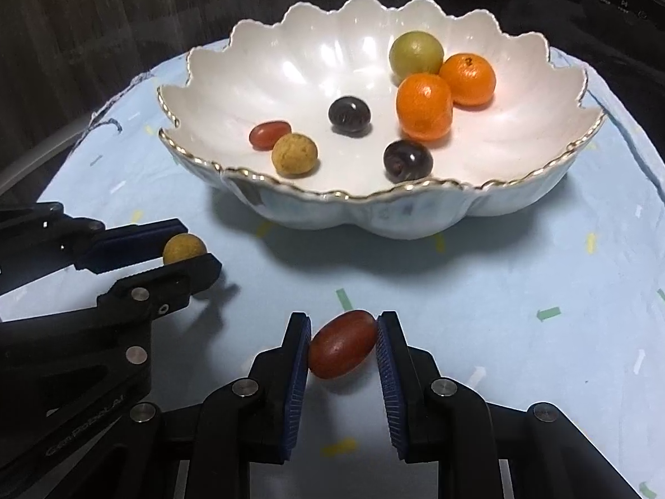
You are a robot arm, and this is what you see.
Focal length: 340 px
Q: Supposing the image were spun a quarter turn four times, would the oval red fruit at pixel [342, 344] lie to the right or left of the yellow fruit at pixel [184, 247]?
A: Right
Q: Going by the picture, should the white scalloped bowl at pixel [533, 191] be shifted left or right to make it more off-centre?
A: Right
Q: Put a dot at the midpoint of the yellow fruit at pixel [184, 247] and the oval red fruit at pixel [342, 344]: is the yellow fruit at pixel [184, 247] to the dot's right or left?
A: Left
